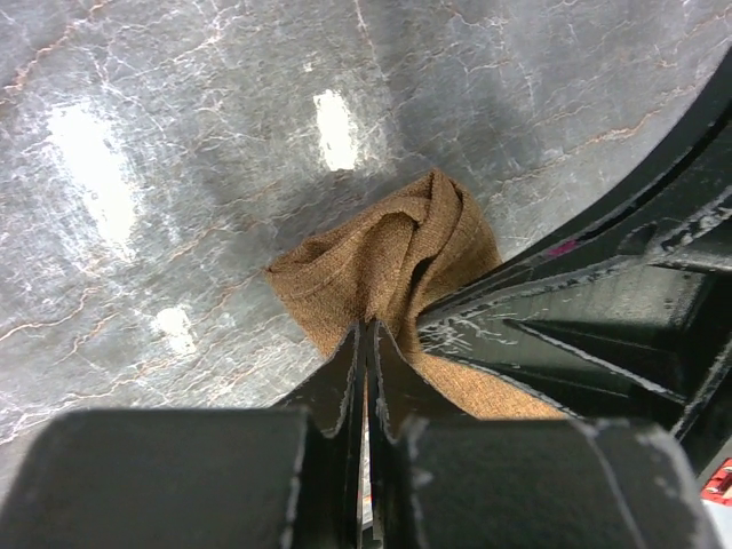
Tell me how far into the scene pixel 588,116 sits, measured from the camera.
The distance between the lens and pixel 588,116 is 18.2 centimetres.
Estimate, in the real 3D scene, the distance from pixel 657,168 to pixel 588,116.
Between pixel 657,168 and pixel 588,116, the distance is 8.5 centimetres.
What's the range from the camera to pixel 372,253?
The distance between the lens and pixel 372,253 is 14.5 centimetres.
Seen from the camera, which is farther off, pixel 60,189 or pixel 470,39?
Depth comparison of pixel 60,189 and pixel 470,39: the farther is pixel 470,39.
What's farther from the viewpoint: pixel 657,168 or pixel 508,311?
Of pixel 657,168 and pixel 508,311, the camera is farther from pixel 508,311.
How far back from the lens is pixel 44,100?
Pixel 44,100 lies at roughly 12.3 centimetres from the camera.
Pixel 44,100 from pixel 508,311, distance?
The actual distance between pixel 44,100 and pixel 508,311 is close to 14.4 centimetres.
